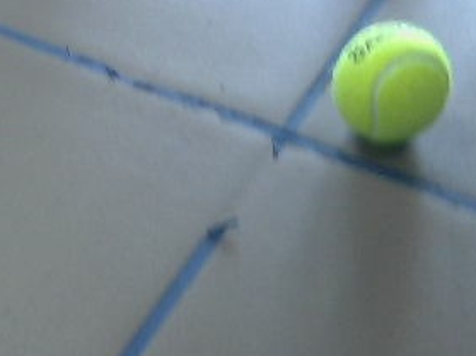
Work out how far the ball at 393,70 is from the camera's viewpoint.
roughly 45.8 cm
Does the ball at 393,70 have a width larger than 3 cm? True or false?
true
